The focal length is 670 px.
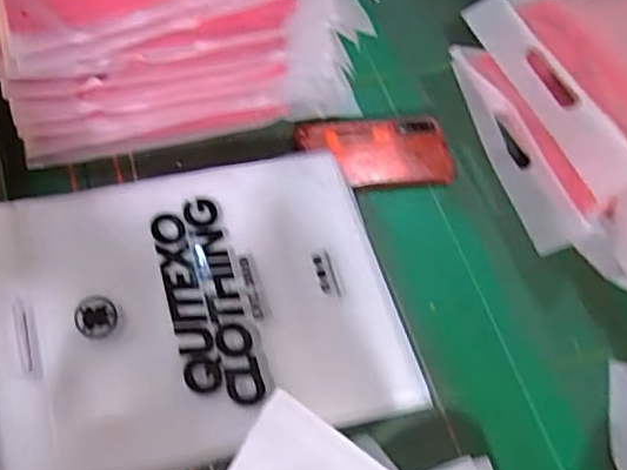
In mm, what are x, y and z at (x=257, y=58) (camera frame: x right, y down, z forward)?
(-57, -170, 641)

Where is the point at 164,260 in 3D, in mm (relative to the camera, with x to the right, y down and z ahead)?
(-140, 23, 605)

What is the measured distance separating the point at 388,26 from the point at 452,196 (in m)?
0.24

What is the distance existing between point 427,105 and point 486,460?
1.232ft

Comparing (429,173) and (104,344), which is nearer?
(104,344)

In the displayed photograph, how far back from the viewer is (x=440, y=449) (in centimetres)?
62.1

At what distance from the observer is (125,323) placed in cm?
57.0

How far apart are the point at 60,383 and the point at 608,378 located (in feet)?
1.65

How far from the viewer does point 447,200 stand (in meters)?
0.75

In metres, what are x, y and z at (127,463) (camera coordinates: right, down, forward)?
(-0.153, 0.187, 0.533)

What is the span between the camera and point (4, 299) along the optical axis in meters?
0.55

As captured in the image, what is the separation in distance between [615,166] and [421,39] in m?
0.30

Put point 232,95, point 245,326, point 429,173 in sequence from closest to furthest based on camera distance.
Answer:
point 245,326, point 232,95, point 429,173

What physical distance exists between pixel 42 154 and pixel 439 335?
0.44m

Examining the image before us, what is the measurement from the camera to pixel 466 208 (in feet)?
2.48

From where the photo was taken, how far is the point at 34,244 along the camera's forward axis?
56.8 centimetres

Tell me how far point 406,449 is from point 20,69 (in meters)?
0.48

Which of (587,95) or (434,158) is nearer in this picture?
(587,95)

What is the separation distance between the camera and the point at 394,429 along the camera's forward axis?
627mm

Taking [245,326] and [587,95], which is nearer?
[245,326]

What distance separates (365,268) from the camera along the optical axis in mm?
656

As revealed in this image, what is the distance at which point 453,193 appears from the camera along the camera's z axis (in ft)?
2.47

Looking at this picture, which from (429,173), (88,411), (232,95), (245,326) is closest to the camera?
(88,411)
